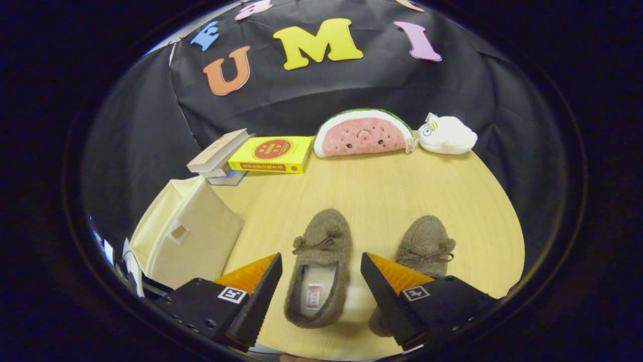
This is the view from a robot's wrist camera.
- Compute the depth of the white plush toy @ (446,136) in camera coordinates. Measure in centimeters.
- 34.7 centimeters
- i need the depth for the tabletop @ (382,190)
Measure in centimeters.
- 36.3 centimeters
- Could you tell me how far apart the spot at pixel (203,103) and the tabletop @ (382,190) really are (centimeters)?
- 110.5 centimeters
